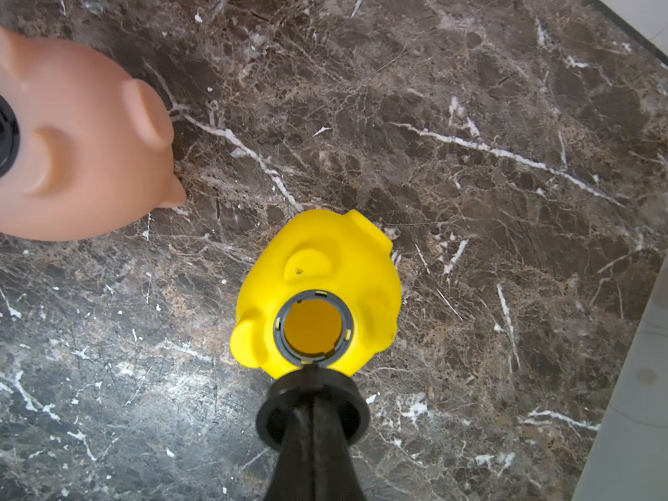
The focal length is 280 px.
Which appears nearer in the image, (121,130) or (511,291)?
(121,130)

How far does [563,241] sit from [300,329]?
0.307m

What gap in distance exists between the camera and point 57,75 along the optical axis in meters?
0.125

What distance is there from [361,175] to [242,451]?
0.256 meters

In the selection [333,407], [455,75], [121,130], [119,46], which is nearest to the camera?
[333,407]

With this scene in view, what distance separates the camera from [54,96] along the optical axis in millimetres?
124

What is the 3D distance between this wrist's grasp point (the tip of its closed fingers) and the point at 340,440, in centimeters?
2.4

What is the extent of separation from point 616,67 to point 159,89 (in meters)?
0.473

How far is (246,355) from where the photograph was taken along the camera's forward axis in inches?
5.94

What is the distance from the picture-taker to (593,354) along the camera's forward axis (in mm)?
326

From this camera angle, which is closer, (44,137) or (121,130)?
(44,137)

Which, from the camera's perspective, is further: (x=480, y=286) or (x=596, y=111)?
(x=596, y=111)

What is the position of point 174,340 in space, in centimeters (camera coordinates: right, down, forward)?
(-13.6, 7.1, 22.9)

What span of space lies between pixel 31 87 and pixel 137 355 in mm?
185

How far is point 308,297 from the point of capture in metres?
0.160

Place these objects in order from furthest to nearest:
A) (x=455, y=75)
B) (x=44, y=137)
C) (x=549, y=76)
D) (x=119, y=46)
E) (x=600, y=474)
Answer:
(x=600, y=474), (x=549, y=76), (x=455, y=75), (x=119, y=46), (x=44, y=137)

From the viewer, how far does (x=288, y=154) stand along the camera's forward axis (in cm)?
25.0

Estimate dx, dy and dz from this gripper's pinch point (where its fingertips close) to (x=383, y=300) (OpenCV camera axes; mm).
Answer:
(35, -23, 69)

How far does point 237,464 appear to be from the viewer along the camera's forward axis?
242 millimetres

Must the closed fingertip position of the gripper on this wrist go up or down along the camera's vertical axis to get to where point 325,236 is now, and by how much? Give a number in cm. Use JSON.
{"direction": "up", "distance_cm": 5.8}

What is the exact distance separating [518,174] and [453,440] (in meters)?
0.260

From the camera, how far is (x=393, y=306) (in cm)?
16.9

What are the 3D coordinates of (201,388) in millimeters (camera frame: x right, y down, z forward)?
(-115, 111, 234)

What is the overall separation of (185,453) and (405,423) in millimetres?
201

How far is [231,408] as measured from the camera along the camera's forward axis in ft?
0.788

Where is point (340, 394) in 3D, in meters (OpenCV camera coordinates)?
(0.002, 0.042, 0.088)

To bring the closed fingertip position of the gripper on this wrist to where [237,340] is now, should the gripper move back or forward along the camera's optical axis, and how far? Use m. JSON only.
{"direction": "forward", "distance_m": 0.054}
